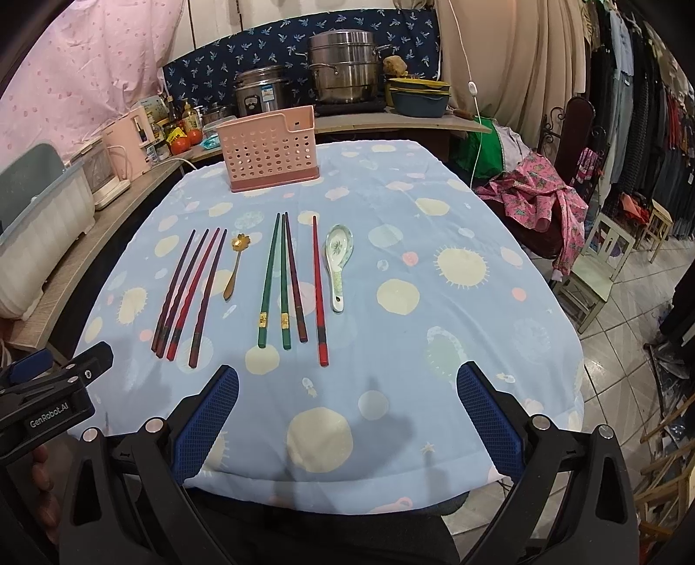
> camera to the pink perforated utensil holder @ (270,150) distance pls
Approximately 43.9 centimetres.
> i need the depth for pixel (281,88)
Approximately 86.6 centimetres.
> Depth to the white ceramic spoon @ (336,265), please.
Approximately 31.7 centimetres.
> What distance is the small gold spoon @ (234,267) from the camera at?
Approximately 32.8 centimetres.
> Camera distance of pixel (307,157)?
Approximately 47.4 centimetres.
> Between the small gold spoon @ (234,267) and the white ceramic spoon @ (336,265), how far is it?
Approximately 13.5 centimetres.
